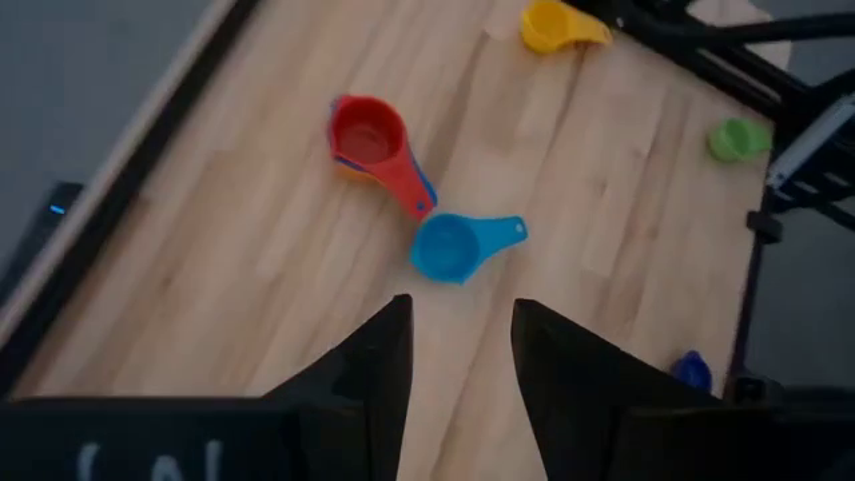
Looking from the bottom of the picture upward, is the red measuring cup at pixel (369, 142) seen later than the light blue cup at pixel (458, 241)?
(A) no
(B) yes
B

Turn the image a quarter turn counterclockwise. Which of the red measuring cup at pixel (369, 142) or the light blue cup at pixel (458, 241) would then be further right?
(A) the light blue cup
(B) the red measuring cup
A

